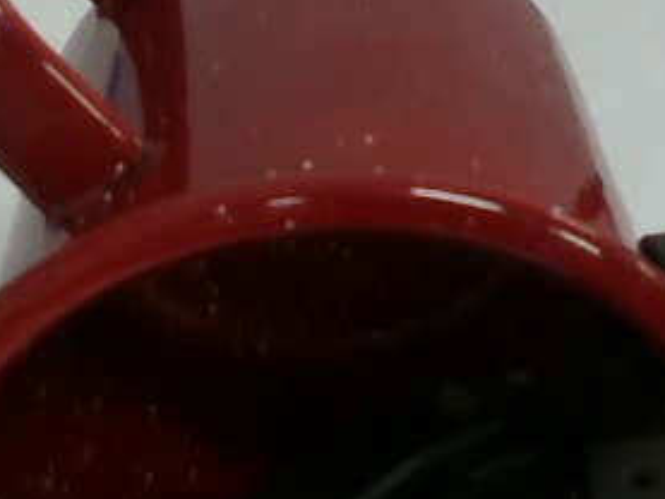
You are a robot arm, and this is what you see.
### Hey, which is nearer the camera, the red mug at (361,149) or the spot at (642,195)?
The red mug at (361,149).

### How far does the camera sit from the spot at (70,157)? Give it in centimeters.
14.7 centimeters.

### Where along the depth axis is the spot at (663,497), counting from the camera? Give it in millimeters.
120 millimeters.

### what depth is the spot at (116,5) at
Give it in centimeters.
19.4 centimeters.

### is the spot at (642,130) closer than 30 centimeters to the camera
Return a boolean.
False

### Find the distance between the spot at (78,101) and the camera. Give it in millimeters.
146 millimeters.

